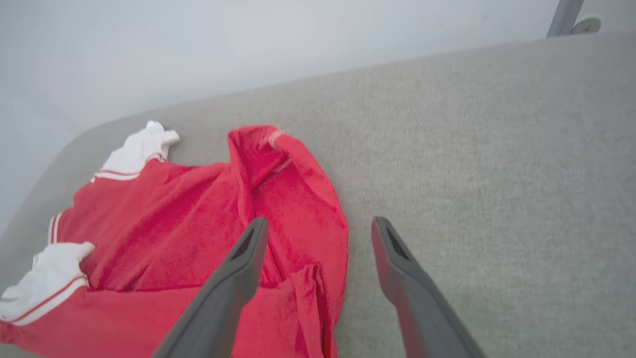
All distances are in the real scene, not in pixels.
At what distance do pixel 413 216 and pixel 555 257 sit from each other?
3.57 inches

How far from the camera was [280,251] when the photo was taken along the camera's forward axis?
205 mm

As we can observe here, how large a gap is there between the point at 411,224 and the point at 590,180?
130 millimetres

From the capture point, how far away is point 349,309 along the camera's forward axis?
0.606ft

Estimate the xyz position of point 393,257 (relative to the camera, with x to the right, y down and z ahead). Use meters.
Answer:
(0.024, 0.025, 0.083)

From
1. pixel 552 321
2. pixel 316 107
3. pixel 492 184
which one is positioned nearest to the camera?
pixel 552 321

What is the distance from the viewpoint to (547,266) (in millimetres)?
161

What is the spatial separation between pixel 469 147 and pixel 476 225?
0.070 m

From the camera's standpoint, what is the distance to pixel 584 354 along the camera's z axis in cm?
13.5

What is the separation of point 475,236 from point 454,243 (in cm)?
1.5

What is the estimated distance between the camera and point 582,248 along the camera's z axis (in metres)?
0.159

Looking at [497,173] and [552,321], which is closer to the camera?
[552,321]

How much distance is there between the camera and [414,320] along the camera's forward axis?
65 millimetres

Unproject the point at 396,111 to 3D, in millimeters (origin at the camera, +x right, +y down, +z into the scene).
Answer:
(80, -69, 263)

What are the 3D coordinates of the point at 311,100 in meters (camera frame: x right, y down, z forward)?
(-0.009, -0.098, 0.318)

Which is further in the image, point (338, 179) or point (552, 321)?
point (338, 179)

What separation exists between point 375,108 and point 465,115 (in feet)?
0.283

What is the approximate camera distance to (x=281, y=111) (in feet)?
1.066

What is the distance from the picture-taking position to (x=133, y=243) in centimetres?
28.0

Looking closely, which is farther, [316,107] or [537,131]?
[316,107]

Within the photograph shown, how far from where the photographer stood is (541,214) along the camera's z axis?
176 millimetres

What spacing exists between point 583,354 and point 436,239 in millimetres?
99

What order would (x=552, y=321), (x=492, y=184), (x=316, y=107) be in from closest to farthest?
(x=552, y=321)
(x=492, y=184)
(x=316, y=107)
